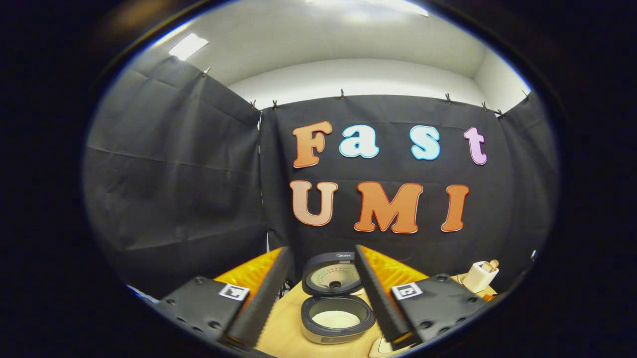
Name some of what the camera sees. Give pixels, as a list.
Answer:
- open rice cooker [337,311]
- table [283,323]

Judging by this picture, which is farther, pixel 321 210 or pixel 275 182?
pixel 275 182

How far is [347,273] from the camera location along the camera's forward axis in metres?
0.40

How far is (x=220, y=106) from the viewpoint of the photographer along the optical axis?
759mm

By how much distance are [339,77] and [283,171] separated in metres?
0.98

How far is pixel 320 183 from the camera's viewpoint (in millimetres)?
964

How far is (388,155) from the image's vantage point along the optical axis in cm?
83.6

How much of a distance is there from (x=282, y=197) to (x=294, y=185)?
0.493 ft

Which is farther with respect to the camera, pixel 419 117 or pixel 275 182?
pixel 275 182

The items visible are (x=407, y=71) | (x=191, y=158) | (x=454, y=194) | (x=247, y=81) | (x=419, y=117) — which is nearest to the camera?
(x=191, y=158)

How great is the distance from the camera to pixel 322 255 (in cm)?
39.8

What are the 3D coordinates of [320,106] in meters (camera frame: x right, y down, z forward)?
(0.019, -0.612, 1.050)

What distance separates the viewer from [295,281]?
41.39 inches

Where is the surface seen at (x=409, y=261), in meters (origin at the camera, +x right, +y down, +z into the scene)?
(0.532, 0.538, 0.697)

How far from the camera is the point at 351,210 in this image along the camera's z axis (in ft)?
2.85

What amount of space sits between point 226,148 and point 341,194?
30.01 inches

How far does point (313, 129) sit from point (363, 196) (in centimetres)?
59.8

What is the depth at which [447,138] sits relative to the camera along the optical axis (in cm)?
70.5
